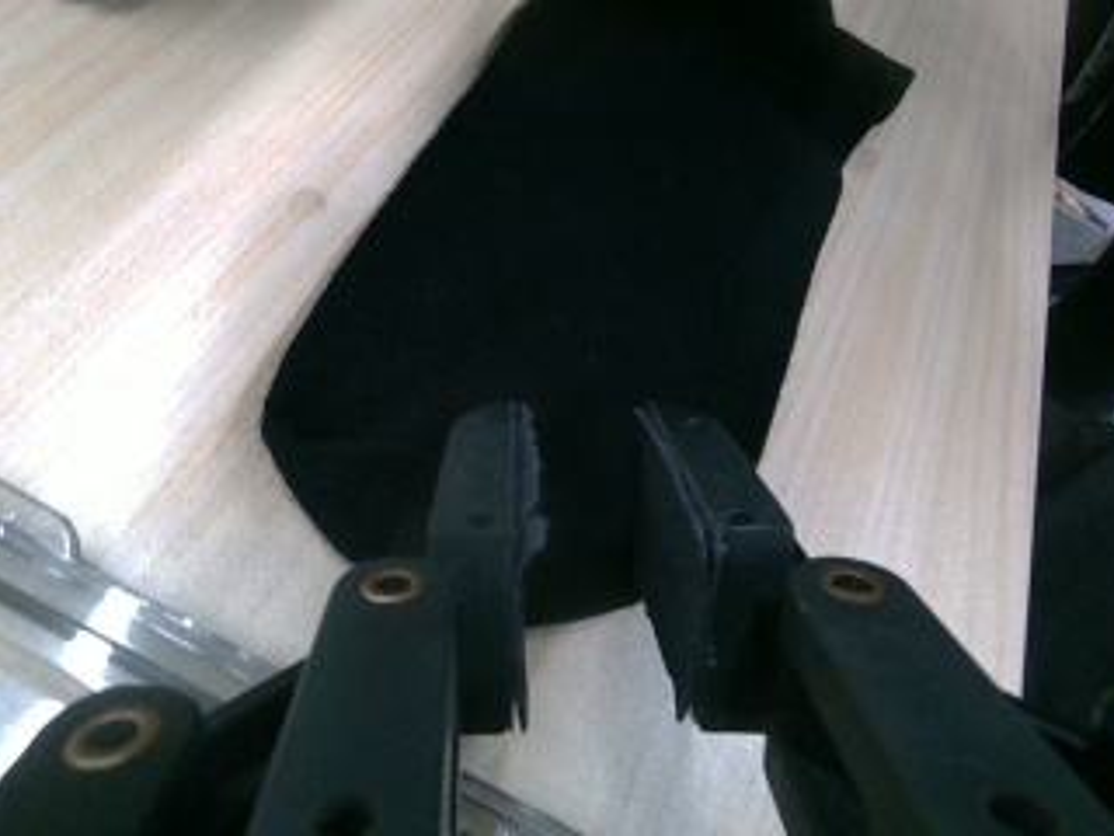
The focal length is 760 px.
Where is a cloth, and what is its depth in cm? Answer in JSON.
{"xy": [572, 276], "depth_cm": 12.6}
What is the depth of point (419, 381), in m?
0.103
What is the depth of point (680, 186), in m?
0.152
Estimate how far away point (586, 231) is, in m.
0.134
